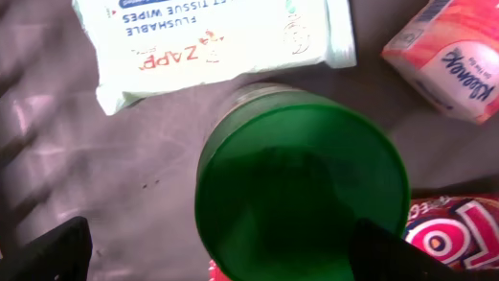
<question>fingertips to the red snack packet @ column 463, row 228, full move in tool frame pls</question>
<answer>right by 126 mm, down by 45 mm and forward by 48 mm</answer>
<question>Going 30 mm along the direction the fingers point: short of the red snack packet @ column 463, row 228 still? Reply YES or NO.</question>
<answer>YES</answer>
